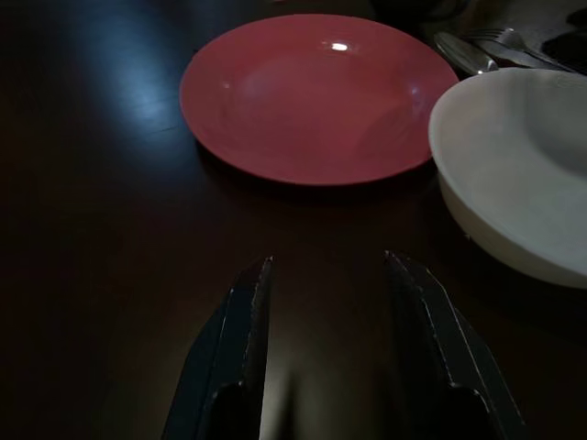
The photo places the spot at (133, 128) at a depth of 26.7 centimeters.
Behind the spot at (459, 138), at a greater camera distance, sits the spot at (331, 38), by 11.3 centimeters.
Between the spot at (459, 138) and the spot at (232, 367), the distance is 20.2 centimeters.
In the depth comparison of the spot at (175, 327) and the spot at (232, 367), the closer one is the spot at (232, 367).
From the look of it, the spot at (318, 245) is 20.3 centimeters from the camera.
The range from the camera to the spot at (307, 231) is 20.9 centimeters.
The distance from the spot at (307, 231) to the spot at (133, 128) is 15.4 centimeters.
